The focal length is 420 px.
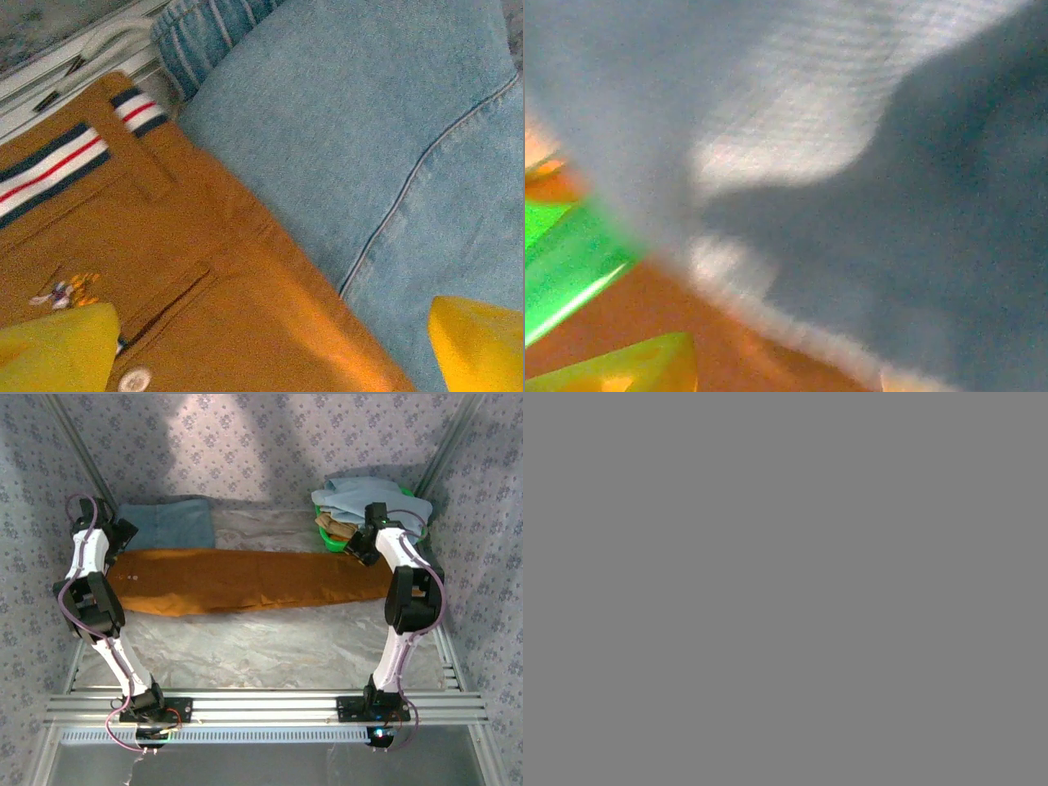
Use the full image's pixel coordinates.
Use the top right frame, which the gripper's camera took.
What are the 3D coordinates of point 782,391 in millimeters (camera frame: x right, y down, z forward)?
(-2, 85, 181)

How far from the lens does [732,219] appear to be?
6.0cm

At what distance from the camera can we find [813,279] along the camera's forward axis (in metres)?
0.060

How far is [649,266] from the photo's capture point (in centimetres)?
18.8

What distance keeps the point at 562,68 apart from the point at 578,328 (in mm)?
187

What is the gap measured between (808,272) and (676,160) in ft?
0.082

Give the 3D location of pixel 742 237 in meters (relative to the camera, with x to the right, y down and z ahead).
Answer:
(-0.006, 0.006, 0.060)

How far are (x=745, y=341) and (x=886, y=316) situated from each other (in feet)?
0.442

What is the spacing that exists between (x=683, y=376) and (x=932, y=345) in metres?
0.051

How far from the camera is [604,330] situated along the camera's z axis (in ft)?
0.664

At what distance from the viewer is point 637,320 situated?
0.642 feet

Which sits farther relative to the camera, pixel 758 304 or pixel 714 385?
pixel 714 385

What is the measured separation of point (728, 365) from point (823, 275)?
0.474ft

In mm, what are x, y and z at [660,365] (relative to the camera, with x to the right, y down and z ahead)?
(-23, 30, 74)

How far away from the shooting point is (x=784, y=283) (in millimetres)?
60

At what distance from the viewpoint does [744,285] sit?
0.058m

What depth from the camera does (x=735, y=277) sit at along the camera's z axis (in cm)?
5.8

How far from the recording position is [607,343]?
0.668 ft

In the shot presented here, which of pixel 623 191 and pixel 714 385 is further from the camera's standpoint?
pixel 714 385
